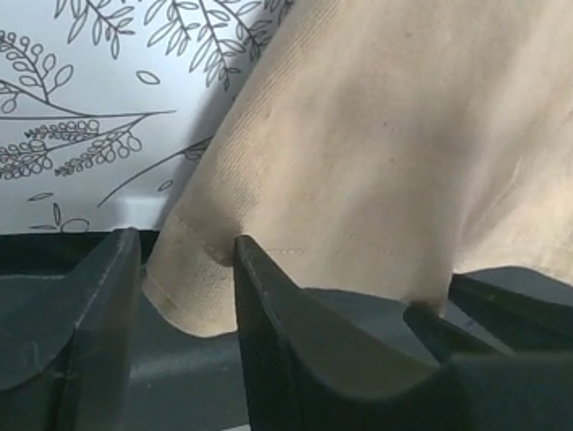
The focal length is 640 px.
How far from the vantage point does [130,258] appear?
0.128 m

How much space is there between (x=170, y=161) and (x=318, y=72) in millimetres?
39

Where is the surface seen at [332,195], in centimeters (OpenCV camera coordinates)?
(1.2, -0.5, 17.0)

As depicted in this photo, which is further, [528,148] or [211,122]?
[528,148]

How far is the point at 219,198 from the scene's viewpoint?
14.7 centimetres

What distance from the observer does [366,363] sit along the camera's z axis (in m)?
0.078

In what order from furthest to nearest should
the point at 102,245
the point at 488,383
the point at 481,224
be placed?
the point at 481,224 > the point at 102,245 > the point at 488,383

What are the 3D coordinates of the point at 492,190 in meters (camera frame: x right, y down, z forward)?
(0.062, -0.008, 0.206)

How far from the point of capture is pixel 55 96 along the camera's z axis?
0.376 ft

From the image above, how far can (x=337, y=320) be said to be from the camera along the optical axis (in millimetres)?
96

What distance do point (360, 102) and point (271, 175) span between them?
0.027 meters

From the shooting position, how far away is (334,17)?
0.415 feet

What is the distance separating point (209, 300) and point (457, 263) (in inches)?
3.85

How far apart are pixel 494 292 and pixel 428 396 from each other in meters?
0.174

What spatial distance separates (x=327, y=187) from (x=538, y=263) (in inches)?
5.06

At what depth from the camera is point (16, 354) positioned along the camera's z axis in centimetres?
7.4

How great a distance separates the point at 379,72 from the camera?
0.149 meters

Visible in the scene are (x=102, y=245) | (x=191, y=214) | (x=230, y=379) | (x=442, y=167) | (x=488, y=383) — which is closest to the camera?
(x=488, y=383)

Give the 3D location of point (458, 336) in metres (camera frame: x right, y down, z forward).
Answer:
(0.050, 0.035, 0.199)

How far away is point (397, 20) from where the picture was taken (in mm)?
139

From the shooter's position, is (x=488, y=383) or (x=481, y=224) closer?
(x=488, y=383)
